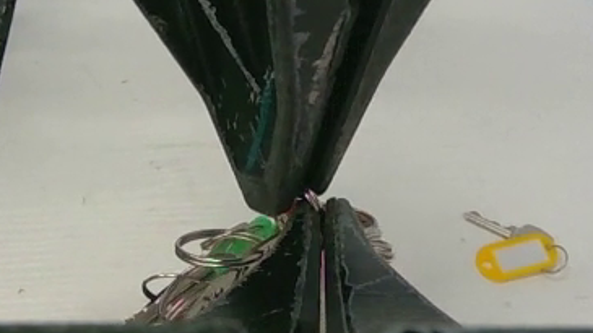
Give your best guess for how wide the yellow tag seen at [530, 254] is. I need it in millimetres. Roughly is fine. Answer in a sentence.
It measures about 23 millimetres.

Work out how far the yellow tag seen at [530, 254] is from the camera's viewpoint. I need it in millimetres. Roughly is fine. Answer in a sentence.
It's about 356 millimetres away.

